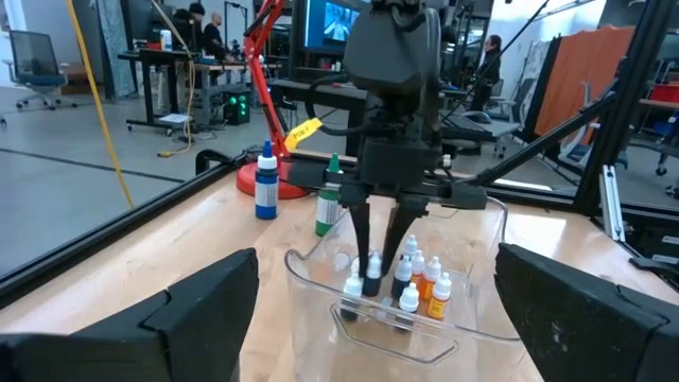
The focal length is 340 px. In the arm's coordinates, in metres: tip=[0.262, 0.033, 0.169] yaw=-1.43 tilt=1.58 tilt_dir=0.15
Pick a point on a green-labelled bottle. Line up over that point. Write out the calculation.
Green-labelled bottle: at (329, 210)
Where the gripper would land: below the image
Gap right in the image ≈ -0.017 m
Gap up in the image ≈ 0.334 m
Image right, in the arm's axes = (cos(yaw), sin(yaw)) = (cos(-1.43), sin(-1.43)) = (0.140, -0.990)
Image up, in the arm's axes = (-sin(yaw), cos(yaw)) = (0.990, 0.140)
Move = gap right * image right + gap up * image up = -0.017 * (0.140, -0.990) + 0.334 * (0.990, 0.140) = (0.328, 0.064) m
New position = tip + move = (0.262, 0.033) + (0.328, 0.064) = (0.590, 0.097) m
Distance to move = sqrt(0.328^2 + 0.064^2) = 0.334 m
Already lined up (within 0.02 m)? 0.334 >= 0.02, so no
